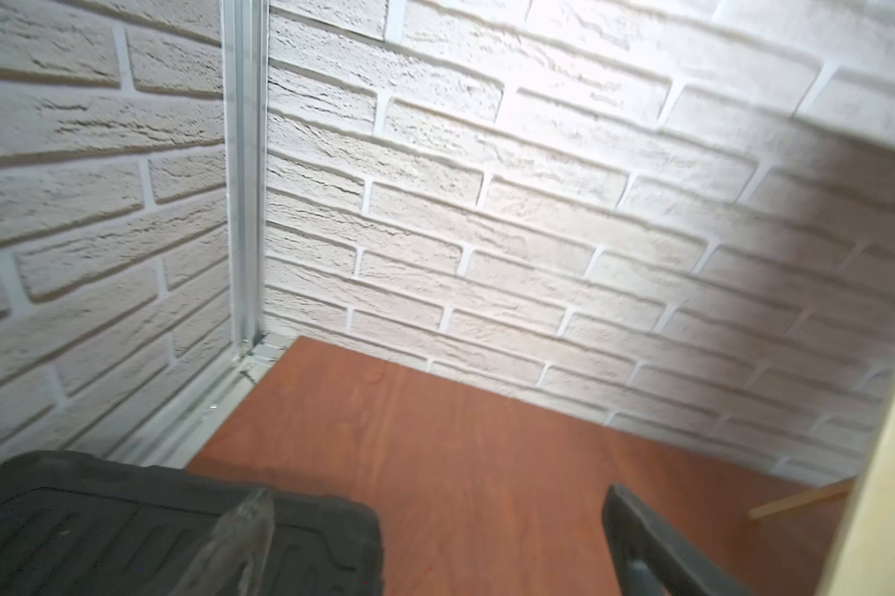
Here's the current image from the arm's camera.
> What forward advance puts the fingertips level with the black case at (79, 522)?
approximately 0.068 meters
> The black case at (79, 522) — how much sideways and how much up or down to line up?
0.230 meters left and 0.121 meters down
